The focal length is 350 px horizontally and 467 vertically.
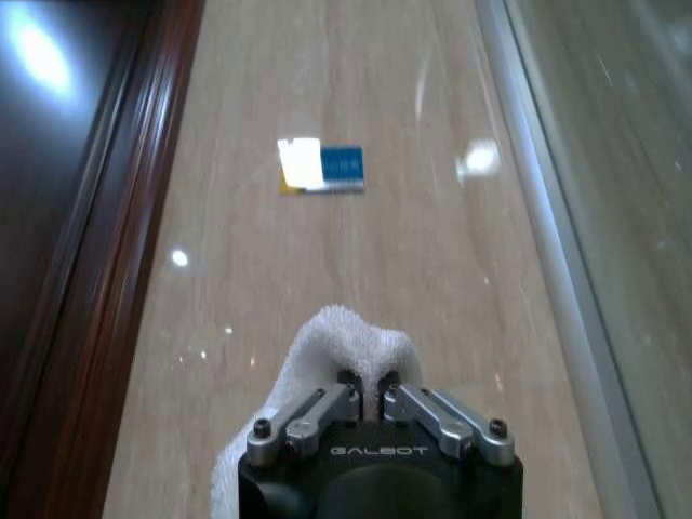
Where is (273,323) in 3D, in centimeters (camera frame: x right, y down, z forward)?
(-8.5, 4.9, 38.6)

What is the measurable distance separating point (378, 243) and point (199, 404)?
0.24m

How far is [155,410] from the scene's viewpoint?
355 millimetres

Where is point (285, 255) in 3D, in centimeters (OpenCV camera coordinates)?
(-7.6, -0.8, 41.7)

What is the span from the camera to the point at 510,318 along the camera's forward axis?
383 mm

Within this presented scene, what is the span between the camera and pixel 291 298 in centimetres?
39.6

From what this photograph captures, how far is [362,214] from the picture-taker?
438 mm

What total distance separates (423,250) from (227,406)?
251 mm

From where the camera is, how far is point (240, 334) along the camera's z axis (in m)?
0.38

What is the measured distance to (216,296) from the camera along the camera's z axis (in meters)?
0.40

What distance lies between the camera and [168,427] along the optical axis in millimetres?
349

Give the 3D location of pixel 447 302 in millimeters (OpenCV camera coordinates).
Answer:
(108, 32, 391)

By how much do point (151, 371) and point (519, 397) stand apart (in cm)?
38.2

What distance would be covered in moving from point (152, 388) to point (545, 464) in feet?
1.29

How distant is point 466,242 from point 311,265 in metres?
0.18

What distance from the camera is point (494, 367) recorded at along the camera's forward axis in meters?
0.36

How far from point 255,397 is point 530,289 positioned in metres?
0.31

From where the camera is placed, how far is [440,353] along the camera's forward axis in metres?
0.37
